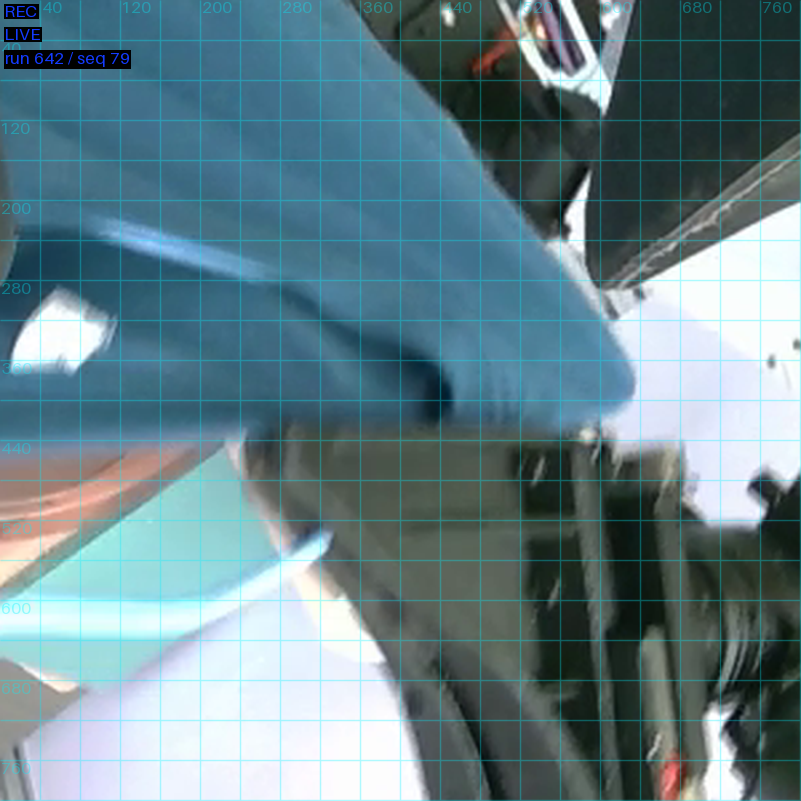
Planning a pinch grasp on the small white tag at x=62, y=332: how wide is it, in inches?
0.6 inches

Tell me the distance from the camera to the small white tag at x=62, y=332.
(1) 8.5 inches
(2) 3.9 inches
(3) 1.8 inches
(1)

